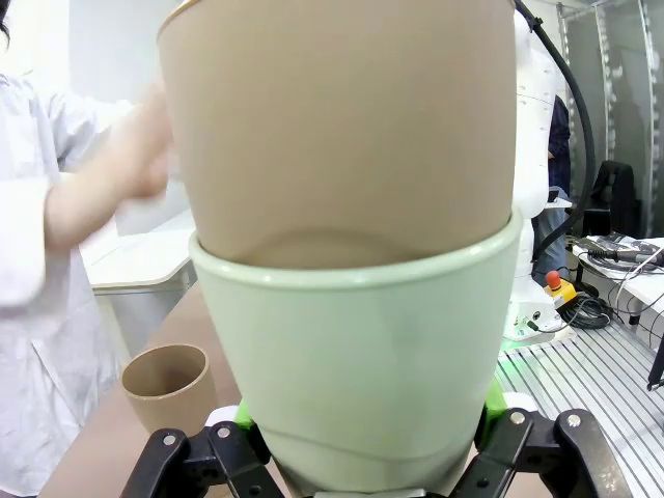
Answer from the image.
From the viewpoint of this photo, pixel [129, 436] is 16.5 inches away.
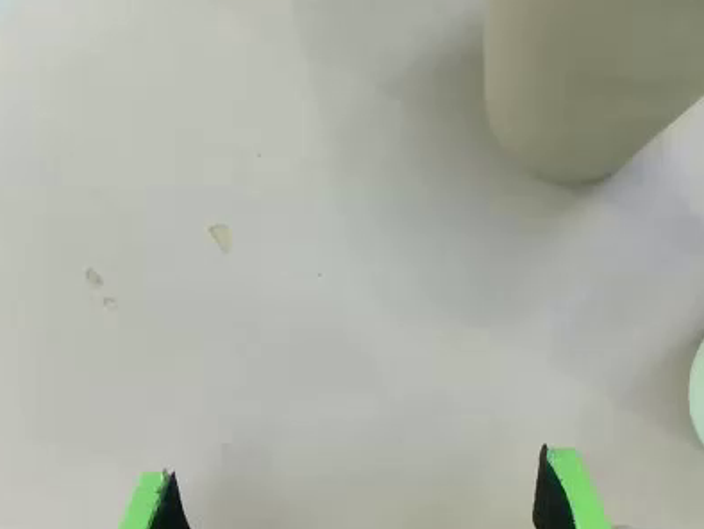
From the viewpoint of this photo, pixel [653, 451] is 8.8 inches away.
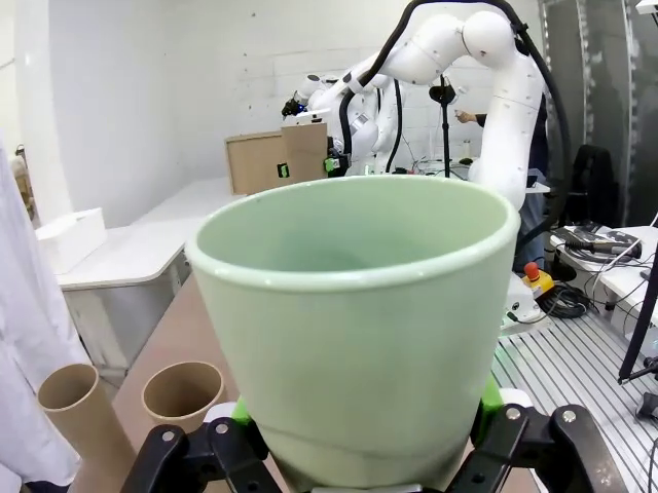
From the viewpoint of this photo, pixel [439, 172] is 92.6 inches away.
